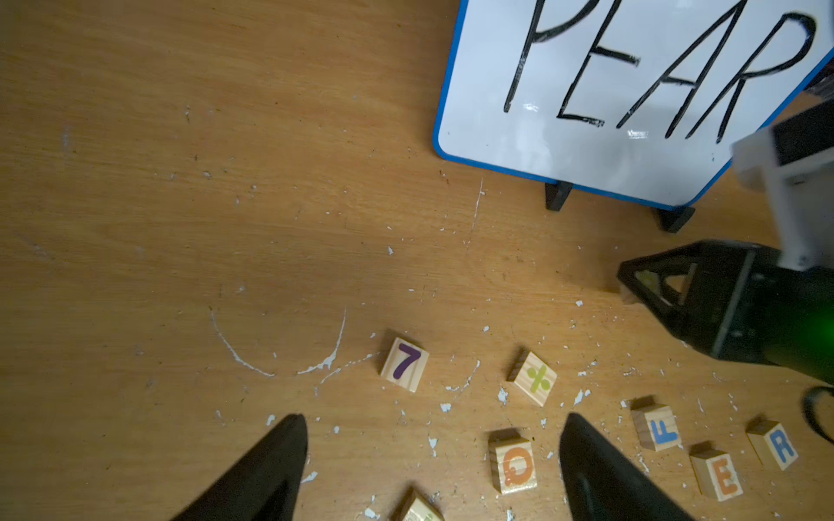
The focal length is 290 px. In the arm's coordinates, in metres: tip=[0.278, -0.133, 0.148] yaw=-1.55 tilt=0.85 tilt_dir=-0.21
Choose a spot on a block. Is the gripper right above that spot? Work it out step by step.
Block: at (716, 474)
Spot straight below the gripper: (377, 397)
Offset right in the image ~ 0.298 m
Offset up in the image ~ -0.064 m
Image right, in the arm's axes = (cos(yaw), sin(yaw)) = (cos(-1.55), sin(-1.55)) = (0.021, -1.000)
Image up, in the arm's axes = (-sin(yaw), cos(yaw)) = (1.000, 0.021)
Move = offset right * image right + offset up * image up = 0.298 * (0.021, -1.000) + (-0.064) * (1.000, 0.021) = (-0.058, -0.299) m
Goal = tip + move = (0.278, -0.133) + (-0.058, -0.299) = (0.220, -0.432) m
Length of the move = sqrt((-0.058)**2 + (-0.299)**2) = 0.305 m
Lined up (within 0.02 m)? 0.305 >= 0.02, so no
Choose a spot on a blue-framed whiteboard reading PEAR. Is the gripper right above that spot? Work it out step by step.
Blue-framed whiteboard reading PEAR: at (609, 96)
Spot straight below the gripper: (377, 397)
Offset right in the image ~ 0.179 m
Offset up in the image ~ 0.226 m
Image right, in the arm's axes = (cos(yaw), sin(yaw)) = (cos(-1.55), sin(-1.55)) = (0.021, -1.000)
Image up, in the arm's axes = (-sin(yaw), cos(yaw)) = (1.000, 0.021)
Move = offset right * image right + offset up * image up = 0.179 * (0.021, -1.000) + 0.226 * (1.000, 0.021) = (0.230, -0.174) m
Goal = tip + move = (0.278, -0.133) + (0.230, -0.174) = (0.508, -0.307) m
Length of the move = sqrt(0.230**2 + (-0.174)**2) = 0.288 m
Lined up (within 0.02 m)? 0.288 >= 0.02, so no
